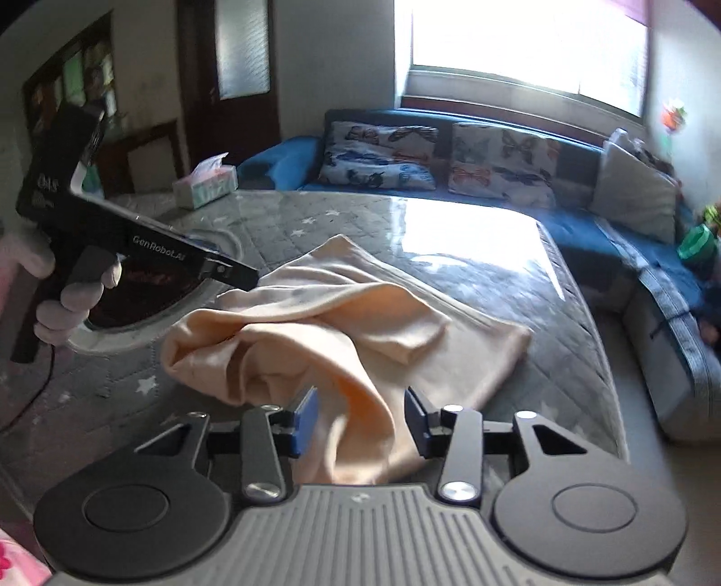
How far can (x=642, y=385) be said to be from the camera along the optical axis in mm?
1006

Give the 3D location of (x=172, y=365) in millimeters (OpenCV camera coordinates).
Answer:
(-148, 42, 230)

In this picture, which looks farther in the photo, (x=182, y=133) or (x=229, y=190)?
(x=182, y=133)

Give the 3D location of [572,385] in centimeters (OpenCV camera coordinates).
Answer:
(20.3, 7.1, 26.7)

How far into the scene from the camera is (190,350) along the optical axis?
0.240 m

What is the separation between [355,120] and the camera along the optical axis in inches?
68.81

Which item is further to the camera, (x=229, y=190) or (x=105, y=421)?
(x=229, y=190)

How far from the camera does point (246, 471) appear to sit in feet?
0.205

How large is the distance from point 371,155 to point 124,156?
7.719 ft

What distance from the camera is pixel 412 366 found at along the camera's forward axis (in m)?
0.292

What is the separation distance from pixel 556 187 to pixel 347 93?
1.379 metres

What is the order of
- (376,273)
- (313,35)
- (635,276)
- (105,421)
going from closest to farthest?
(105,421), (376,273), (635,276), (313,35)

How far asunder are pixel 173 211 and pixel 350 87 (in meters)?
1.655

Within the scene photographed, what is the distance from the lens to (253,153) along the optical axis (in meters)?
2.281

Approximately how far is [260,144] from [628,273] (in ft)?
8.206

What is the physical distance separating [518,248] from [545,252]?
4.8 centimetres

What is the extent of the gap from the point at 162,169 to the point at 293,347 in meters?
2.894

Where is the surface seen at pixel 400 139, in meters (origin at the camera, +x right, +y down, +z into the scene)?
(0.218, -0.953, 1.664)

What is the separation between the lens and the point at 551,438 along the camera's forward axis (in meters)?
0.074

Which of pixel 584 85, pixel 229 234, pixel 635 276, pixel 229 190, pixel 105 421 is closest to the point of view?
pixel 105 421

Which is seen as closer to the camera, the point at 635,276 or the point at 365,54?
the point at 635,276

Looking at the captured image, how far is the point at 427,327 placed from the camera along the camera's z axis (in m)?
0.311

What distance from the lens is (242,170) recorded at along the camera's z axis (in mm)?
1352
